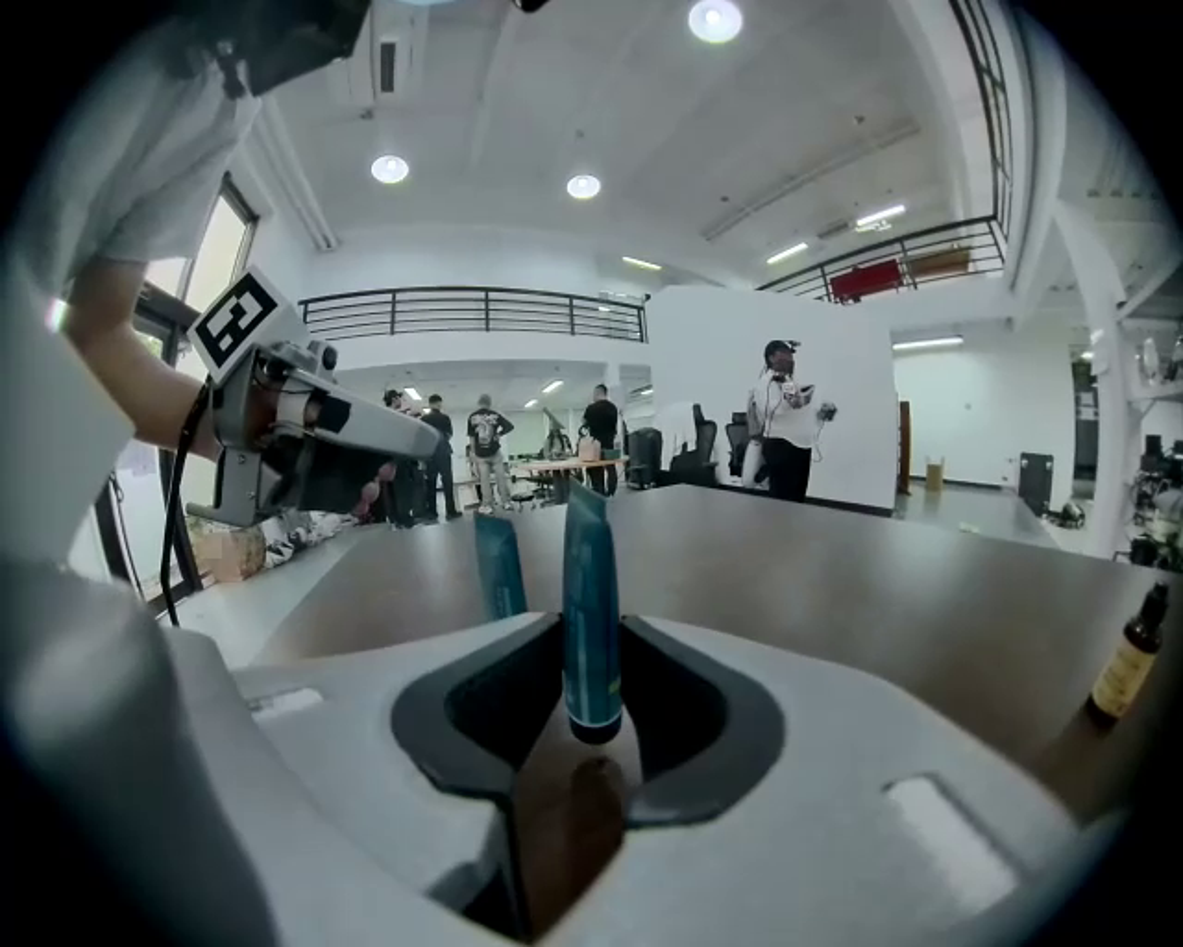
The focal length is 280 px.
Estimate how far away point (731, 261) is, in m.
5.881
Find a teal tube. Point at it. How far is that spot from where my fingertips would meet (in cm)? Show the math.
Where the fingertips would meet: pixel (578, 609), depth ≈ 10.7 cm
Teal tube: pixel (588, 574), depth ≈ 9.3 cm
Ahead = object depth − fingertip depth = 9.3 − 10.7 = -1.4 cm
Right of the fingertips ≈ 0.4 cm
Down from the fingertips ≈ -2.0 cm
Distance = √(ahead² + right² + down²) = √((-1.4)² + 0.4² + (-2.0)²) = 2.5 cm
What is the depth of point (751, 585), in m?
0.238
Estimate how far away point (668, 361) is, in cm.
450.2
